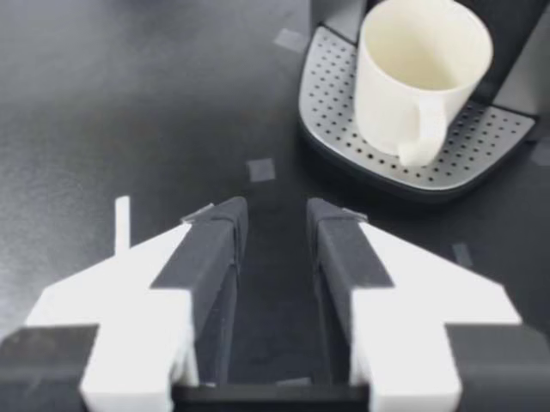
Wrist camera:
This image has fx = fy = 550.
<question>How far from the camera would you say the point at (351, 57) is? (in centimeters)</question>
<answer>43.8cm</answer>
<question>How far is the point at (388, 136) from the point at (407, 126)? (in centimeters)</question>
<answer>2.5cm</answer>
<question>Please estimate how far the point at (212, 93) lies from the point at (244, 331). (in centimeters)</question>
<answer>20.4cm</answer>
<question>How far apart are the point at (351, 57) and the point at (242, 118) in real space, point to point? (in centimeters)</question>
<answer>10.0cm</answer>
